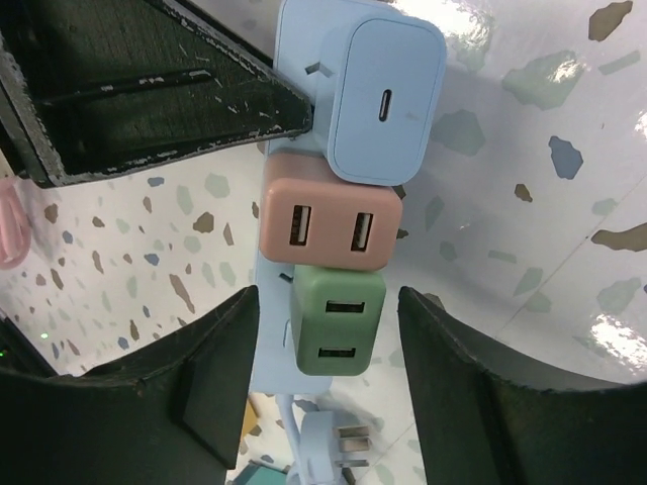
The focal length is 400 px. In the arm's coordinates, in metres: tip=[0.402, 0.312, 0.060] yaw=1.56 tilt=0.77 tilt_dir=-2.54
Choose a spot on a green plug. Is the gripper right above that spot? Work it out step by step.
Green plug: at (336, 305)
Going straight down, the gripper lands at: (327, 296)
Error right in the image ≈ 0.015 m
Error up in the image ≈ 0.008 m (as if seen from straight overhead; perspective puts the point's pixel below the landing spot)
Image right, in the arm's axes = (cos(yaw), sin(yaw)) = (cos(1.56), sin(1.56)) = (0.011, 1.000)
Image up, in the arm's axes = (-sin(yaw), cos(yaw)) = (-1.000, 0.011)
Move = error right × image right + error up × image up = 0.015 × (0.011, 1.000) + 0.008 × (-1.000, 0.011) = (-0.008, 0.015) m
New position = tip + move = (0.402, 0.312) + (-0.008, 0.015) = (0.394, 0.327) m
Distance to move = √((-0.008)² + 0.015²) = 0.017 m
Lined up (within 0.02 m)? 0.017 < 0.02, so yes
